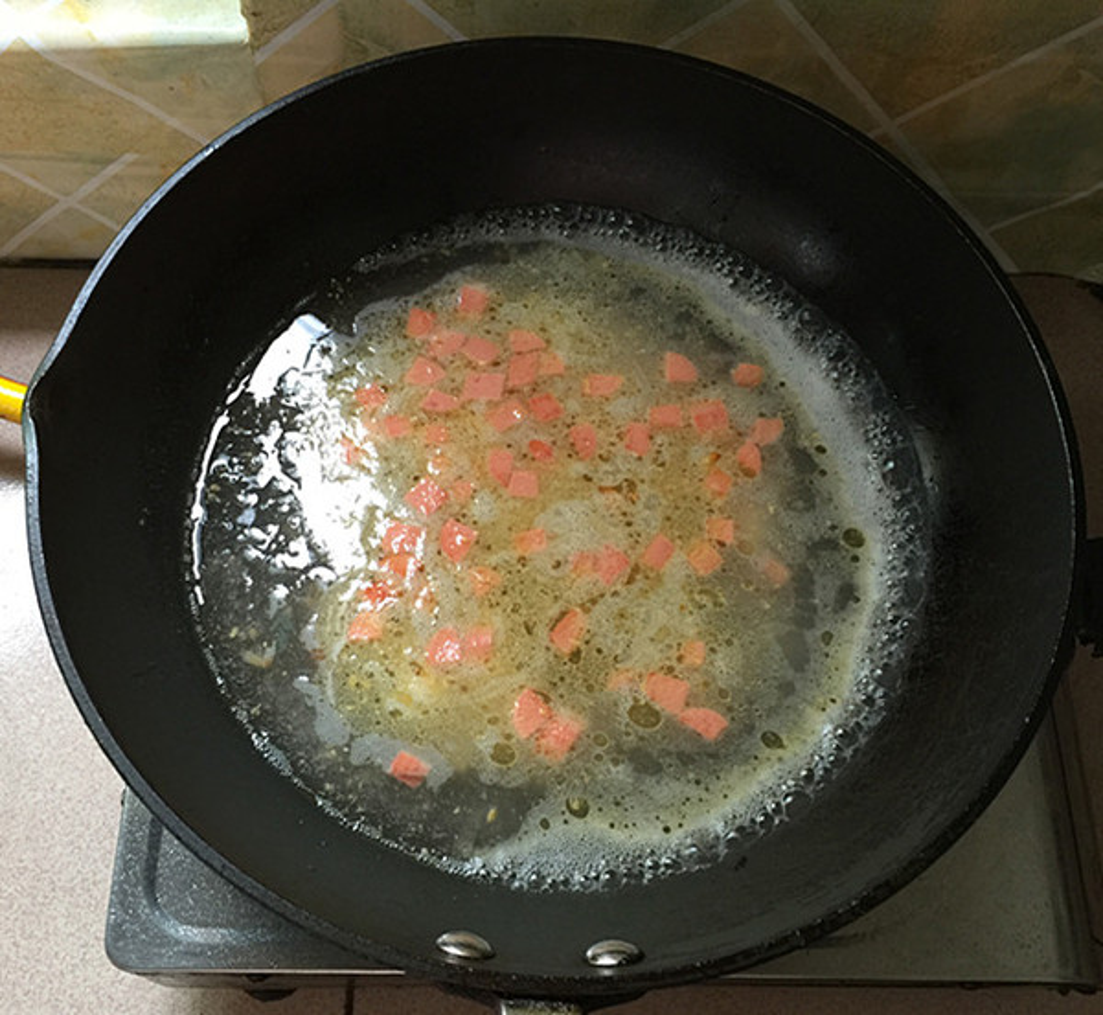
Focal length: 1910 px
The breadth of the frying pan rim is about twenty-seven centimetres.
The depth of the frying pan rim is fifty centimetres.
